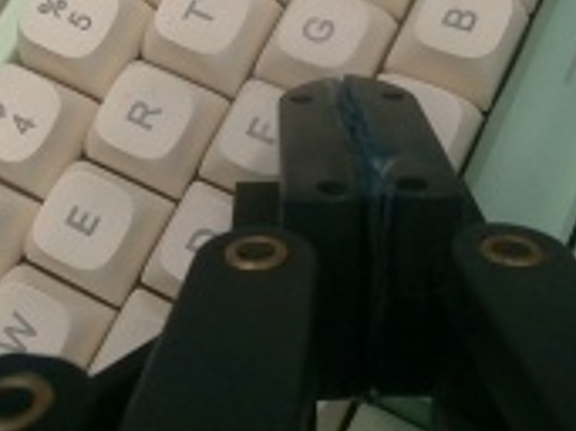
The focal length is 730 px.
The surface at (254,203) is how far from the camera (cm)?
9.4 cm.
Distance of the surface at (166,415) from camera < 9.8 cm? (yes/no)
Yes.
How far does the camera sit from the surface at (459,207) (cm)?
8.0 cm.
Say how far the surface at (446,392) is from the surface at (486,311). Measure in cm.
1.7 cm.
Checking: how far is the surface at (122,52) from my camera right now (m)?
0.118 m.
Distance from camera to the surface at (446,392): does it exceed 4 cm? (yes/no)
Yes.
